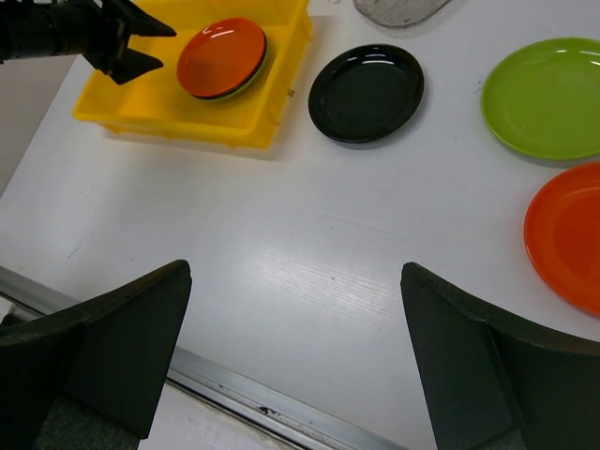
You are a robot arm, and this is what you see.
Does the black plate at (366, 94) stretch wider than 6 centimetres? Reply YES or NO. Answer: YES
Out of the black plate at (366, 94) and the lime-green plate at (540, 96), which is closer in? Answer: the lime-green plate
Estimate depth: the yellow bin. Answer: 63.3 centimetres
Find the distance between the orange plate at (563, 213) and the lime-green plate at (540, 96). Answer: 14.0 centimetres
